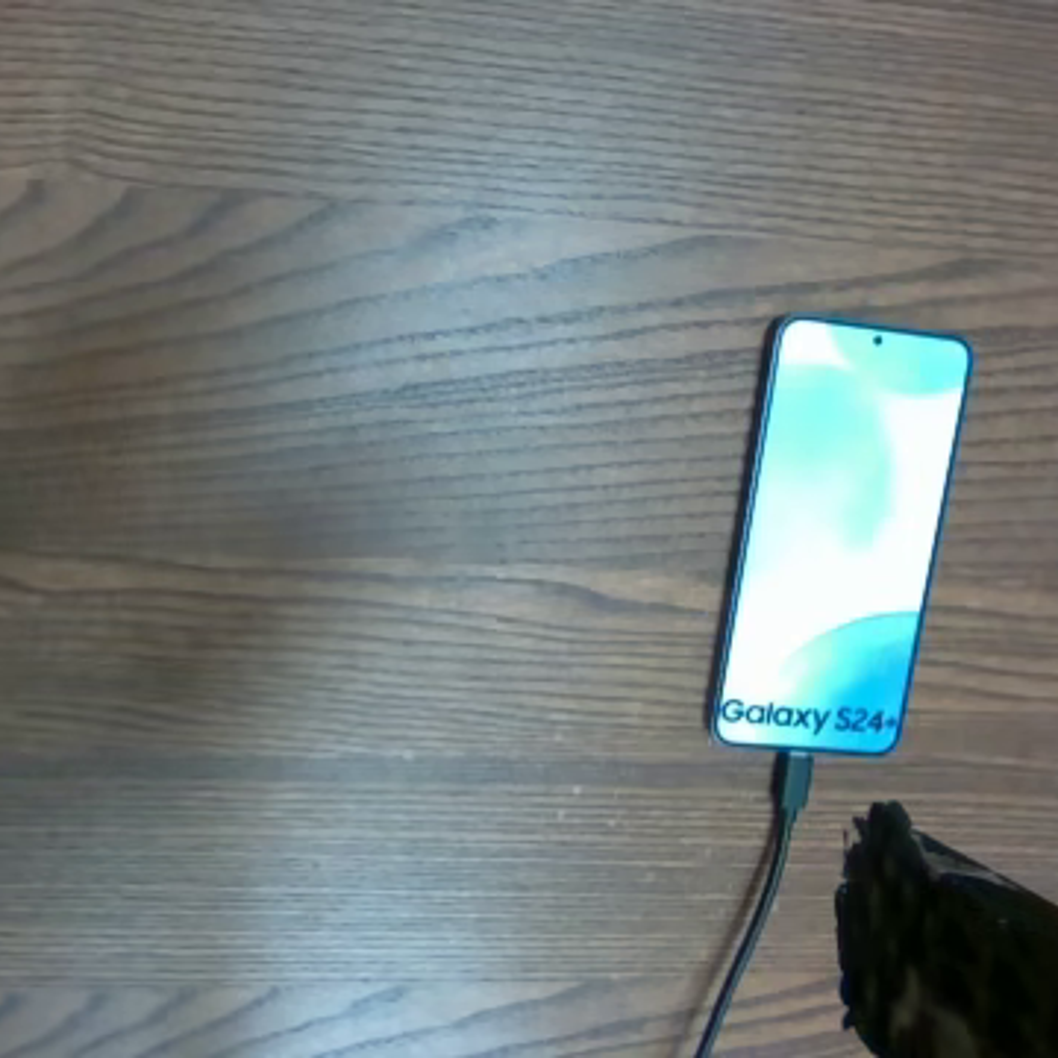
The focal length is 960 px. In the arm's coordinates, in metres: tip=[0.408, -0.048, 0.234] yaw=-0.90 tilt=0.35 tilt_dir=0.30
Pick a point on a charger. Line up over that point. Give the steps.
Charger: at (789, 794)
Going straight down, the gripper lands at: (311, 539)
Gap right in the image ≈ 0.179 m
Gap up in the image ≈ -0.099 m
Image right, in the arm's axes = (cos(yaw), sin(yaw)) = (cos(-0.90), sin(-0.90)) = (0.622, -0.783)
Image up, in the arm's axes = (-sin(yaw), cos(yaw)) = (0.783, 0.622)
Move = gap right × image right + gap up × image up = 0.179 × (0.622, -0.783) + (-0.099) × (0.783, 0.622) = (0.034, -0.202) m
Target = tip + move = (0.408, -0.048) + (0.034, -0.202) = (0.442, -0.250) m
Length of the move = √(0.034² + (-0.202)²) = 0.205 m
Lined up before the move (within 0.02 m)? 0.205 ≥ 0.02, so no
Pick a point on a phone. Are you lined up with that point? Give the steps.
Phone: at (850, 530)
Going straight down, the gripper lands at: (311, 539)
Gap right in the image ≈ 0.194 m
Gap up in the image ≈ 0.003 m
Image right, in the arm's axes = (cos(yaw), sin(yaw)) = (cos(-0.90), sin(-0.90)) = (0.622, -0.783)
Image up, in the arm's axes = (-sin(yaw), cos(yaw)) = (0.783, 0.622)
Move = gap right × image right + gap up × image up = 0.194 × (0.622, -0.783) + 0.003 × (0.783, 0.622) = (0.123, -0.150) m
Target = tip + move = (0.408, -0.048) + (0.123, -0.150) = (0.531, -0.198) m
Length of the move = √(0.123² + (-0.150)²) = 0.194 m
Lined up (within 0.02 m)? 0.194 ≥ 0.02, so no
